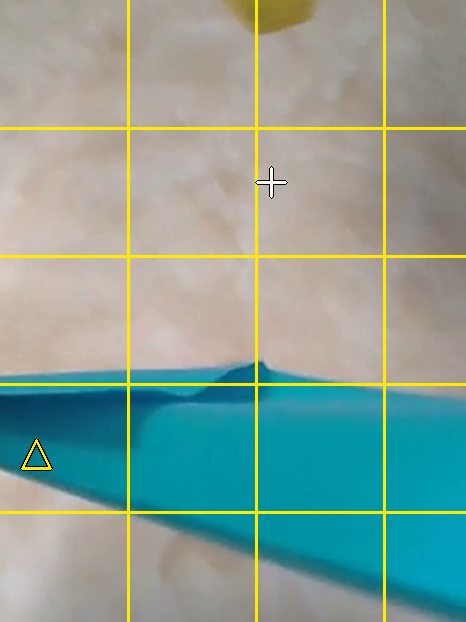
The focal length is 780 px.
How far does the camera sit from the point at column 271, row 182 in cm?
32.0 centimetres.
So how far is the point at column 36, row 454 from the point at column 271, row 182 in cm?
26.3 centimetres.
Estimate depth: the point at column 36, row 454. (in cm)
6.6 centimetres.
